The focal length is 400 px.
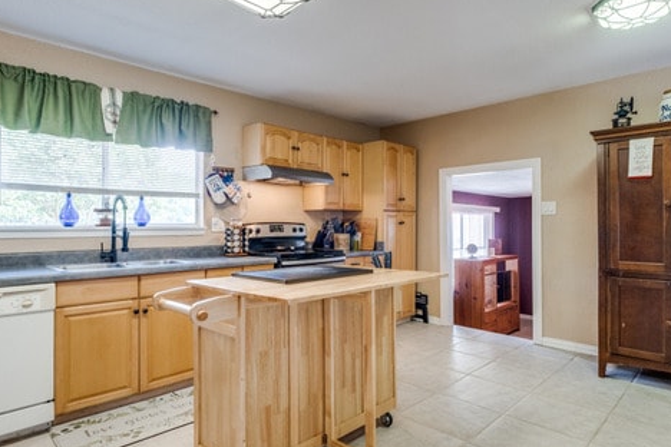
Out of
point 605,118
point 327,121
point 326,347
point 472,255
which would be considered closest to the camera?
point 326,347

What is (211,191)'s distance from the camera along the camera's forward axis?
370 cm

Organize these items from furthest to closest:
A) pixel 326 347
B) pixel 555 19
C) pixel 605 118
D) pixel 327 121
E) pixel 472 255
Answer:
pixel 472 255, pixel 327 121, pixel 605 118, pixel 555 19, pixel 326 347

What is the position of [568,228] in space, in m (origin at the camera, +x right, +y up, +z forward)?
(2.24, -0.05, 3.83)

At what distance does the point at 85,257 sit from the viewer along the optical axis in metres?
2.97

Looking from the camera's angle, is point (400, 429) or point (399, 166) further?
point (399, 166)

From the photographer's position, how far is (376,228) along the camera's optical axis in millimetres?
4646

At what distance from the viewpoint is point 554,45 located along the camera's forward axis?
2.93 meters

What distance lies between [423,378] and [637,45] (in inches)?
116

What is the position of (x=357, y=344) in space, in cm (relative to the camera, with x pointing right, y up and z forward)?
(12, -67, 219)

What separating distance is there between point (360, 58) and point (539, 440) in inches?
113

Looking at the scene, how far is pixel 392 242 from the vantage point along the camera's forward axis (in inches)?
186

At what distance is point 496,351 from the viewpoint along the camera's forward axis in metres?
3.79

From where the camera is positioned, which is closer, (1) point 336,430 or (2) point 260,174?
(1) point 336,430

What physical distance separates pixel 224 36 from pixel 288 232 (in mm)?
1911

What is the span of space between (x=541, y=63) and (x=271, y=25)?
7.18 feet

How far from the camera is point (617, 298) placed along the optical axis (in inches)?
121

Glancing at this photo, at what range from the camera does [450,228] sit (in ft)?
15.9

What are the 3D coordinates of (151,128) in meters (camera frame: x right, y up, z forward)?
(-1.53, 0.79, 3.33)

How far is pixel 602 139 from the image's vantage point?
10.2ft

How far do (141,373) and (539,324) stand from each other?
3.62 metres

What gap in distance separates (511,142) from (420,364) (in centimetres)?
249

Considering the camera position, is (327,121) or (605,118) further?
(327,121)
